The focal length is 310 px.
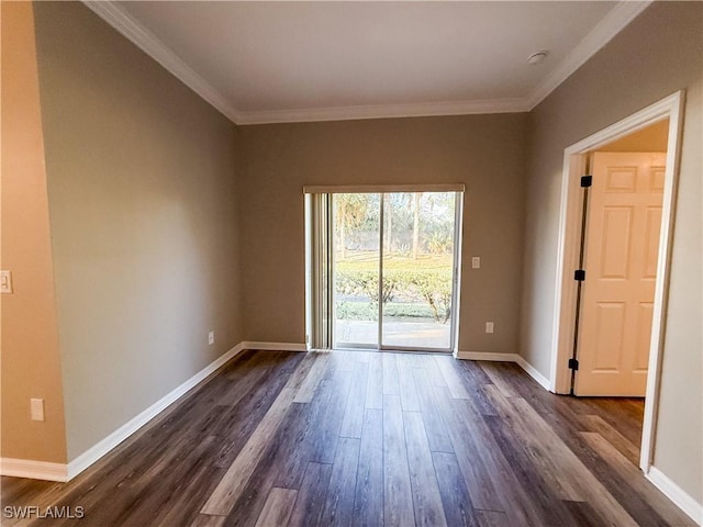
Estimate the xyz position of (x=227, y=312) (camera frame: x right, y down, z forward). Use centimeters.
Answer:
(-139, 55, 347)

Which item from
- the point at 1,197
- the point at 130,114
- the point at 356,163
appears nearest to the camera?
the point at 1,197

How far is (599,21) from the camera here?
2.02m

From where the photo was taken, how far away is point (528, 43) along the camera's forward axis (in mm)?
2254

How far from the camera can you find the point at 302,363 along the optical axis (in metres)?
3.42

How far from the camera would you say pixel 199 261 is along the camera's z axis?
2.92 meters

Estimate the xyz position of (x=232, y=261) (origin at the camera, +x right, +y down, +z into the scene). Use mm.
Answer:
(-1377, -19, 3564)

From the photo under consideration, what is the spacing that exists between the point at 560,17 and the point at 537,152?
1331 millimetres

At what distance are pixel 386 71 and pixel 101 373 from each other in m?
3.07

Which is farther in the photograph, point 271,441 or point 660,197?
point 660,197

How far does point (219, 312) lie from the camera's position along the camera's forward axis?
3289 mm

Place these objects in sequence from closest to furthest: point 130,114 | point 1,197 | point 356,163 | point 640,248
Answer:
1. point 1,197
2. point 130,114
3. point 640,248
4. point 356,163

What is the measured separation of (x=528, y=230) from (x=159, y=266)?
352 centimetres

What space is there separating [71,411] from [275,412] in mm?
1254

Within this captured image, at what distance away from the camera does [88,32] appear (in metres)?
1.80

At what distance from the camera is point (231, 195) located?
138 inches

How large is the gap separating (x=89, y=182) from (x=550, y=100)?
12.2ft

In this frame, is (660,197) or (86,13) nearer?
(86,13)

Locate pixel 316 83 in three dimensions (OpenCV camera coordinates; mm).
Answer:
(-320, -1663, 2855)

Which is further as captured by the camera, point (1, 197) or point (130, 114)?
point (130, 114)

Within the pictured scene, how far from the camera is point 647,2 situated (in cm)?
174

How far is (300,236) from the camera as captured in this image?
12.0ft

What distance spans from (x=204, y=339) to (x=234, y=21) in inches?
104
